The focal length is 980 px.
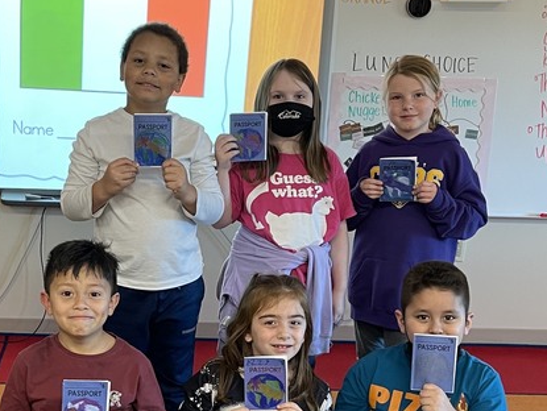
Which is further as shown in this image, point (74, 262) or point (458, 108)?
point (458, 108)

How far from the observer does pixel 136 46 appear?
3.23 meters

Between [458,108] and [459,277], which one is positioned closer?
[459,277]

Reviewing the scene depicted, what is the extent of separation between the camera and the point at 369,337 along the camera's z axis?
3630 millimetres

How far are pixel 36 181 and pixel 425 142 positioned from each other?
2115 mm

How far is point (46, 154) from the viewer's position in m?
4.83

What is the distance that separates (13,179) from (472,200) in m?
2.34

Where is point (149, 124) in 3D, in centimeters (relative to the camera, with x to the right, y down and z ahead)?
(-39, -25, 308)

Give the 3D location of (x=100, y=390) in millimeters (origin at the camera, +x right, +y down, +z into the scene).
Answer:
(-436, 467, 2423)

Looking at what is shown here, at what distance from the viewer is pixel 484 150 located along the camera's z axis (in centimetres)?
509

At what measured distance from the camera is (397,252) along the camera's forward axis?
353 cm

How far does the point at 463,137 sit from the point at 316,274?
1.88 metres

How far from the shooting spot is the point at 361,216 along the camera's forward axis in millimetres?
3636

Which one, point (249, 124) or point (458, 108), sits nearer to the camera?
point (249, 124)

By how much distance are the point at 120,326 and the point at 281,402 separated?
86cm

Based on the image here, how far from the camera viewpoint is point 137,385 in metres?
2.70

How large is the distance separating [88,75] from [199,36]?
569mm

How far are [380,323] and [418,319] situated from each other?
73cm

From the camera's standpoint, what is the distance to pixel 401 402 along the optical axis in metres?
2.85

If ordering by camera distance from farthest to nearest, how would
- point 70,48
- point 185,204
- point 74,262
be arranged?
point 70,48
point 185,204
point 74,262

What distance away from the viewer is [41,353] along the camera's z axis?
8.83 feet

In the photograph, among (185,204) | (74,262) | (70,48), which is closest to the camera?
(74,262)

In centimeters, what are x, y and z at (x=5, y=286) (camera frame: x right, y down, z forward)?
(-137, 41, 491)
